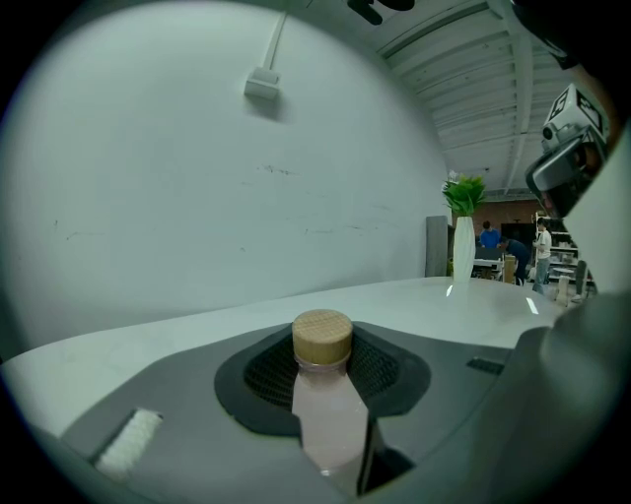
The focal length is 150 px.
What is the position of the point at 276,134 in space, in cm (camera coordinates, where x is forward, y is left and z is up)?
(30.9, 10.3, 29.5)

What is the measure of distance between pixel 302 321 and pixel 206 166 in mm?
342

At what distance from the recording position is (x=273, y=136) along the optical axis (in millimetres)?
305

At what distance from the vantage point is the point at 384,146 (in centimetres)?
54.6

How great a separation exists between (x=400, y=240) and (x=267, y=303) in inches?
23.72

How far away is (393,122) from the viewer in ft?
1.987

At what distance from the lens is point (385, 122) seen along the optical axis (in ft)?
1.829

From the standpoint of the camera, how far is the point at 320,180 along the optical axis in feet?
1.271

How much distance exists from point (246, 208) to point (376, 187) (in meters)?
0.459

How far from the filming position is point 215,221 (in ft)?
0.854

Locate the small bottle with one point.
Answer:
[323,414]

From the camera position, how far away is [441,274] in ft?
2.380

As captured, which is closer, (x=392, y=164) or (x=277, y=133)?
(x=277, y=133)

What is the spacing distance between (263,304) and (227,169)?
0.306 m

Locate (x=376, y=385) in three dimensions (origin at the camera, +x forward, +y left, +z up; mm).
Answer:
(57, -29, -67)

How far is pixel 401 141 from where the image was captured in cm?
64.0

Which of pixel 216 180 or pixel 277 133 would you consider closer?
pixel 216 180

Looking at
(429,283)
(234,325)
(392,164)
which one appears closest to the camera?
(234,325)
